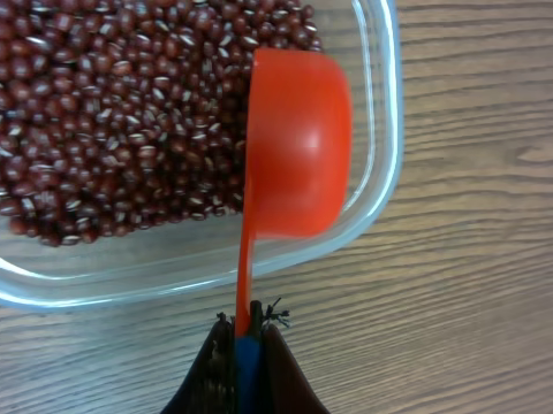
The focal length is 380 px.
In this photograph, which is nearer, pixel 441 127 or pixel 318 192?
pixel 318 192

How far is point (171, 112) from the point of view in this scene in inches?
5.88

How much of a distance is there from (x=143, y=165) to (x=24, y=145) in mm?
42

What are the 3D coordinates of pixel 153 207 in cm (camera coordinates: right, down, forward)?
(-5.3, 0.0, 15.7)

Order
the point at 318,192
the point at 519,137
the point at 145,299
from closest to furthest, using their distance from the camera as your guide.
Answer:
the point at 318,192
the point at 145,299
the point at 519,137

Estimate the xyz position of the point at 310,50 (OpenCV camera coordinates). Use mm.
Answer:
(14, -64, 153)

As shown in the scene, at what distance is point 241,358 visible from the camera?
73mm

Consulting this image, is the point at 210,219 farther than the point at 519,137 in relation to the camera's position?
No

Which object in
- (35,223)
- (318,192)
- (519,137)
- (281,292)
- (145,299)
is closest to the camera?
(318,192)

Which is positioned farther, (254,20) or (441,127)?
(441,127)

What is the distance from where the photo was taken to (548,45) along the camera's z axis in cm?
23.9

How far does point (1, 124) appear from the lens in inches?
4.87

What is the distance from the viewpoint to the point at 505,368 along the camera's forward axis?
28.3 centimetres

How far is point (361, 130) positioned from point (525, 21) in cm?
12.5

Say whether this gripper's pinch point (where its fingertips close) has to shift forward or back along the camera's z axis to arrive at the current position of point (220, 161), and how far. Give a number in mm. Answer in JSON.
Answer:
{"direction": "forward", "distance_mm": 66}

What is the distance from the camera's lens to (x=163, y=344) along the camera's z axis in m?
0.202

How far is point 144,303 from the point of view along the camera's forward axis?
0.195 m

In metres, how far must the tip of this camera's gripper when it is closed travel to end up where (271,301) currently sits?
0.123

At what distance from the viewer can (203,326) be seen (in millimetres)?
207

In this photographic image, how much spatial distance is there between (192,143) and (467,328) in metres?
0.228

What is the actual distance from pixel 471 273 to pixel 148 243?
0.209 m

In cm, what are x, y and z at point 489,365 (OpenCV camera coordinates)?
(15.3, 11.5, 27.8)

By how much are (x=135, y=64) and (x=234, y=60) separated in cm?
3.9

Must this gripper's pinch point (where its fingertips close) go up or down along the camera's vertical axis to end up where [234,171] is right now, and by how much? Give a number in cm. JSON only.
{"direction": "up", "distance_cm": 5.0}

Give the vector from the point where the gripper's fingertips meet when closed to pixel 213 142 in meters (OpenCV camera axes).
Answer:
(-0.021, -0.062, 0.063)

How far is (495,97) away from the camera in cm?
23.5

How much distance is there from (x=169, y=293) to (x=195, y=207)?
6.1 centimetres
